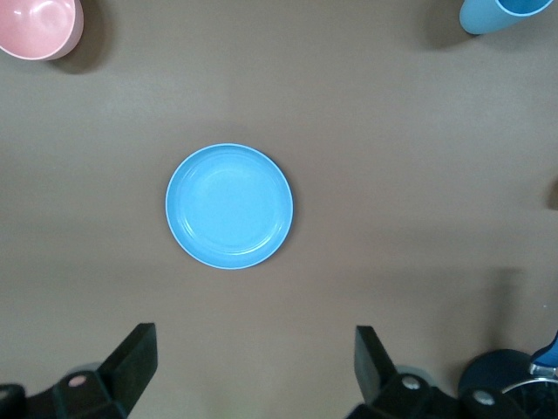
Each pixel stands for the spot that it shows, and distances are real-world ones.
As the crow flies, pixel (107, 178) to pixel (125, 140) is 7.0 centimeters.
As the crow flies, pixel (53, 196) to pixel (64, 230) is 6.0 centimeters.
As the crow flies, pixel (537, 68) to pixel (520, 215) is 22.4 centimeters.
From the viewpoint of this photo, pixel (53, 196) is 56.0 centimeters away.
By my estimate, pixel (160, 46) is 51.2 centimeters from the camera.
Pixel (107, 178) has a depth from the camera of 55.2 centimeters.
